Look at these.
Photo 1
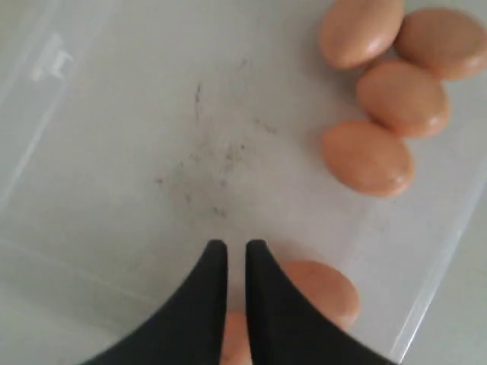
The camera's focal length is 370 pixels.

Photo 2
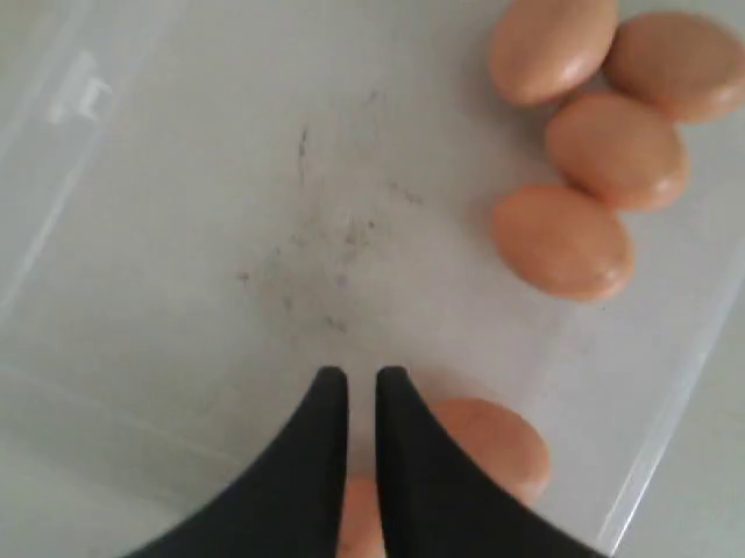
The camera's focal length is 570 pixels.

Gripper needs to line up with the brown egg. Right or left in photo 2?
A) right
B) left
A
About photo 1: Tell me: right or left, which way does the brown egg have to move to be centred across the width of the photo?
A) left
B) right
A
